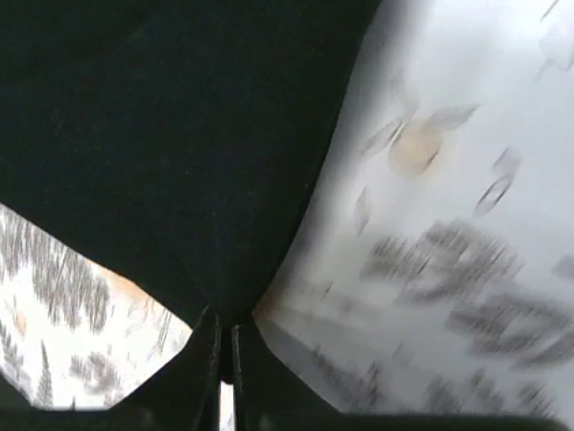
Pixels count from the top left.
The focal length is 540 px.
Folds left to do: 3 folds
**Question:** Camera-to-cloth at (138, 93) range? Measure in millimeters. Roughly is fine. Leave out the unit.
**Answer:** 156

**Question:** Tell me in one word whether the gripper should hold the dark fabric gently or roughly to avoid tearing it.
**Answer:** Gently

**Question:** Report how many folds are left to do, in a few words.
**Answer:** 3 folds left

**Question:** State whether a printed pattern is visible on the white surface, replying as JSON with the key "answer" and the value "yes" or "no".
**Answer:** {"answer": "yes"}

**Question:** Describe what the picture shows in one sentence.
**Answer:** A close-up view shows a gripper at the bottom edge meeting a piece of dark fabric that lies over a white surface printed with grey plant-like patterns.

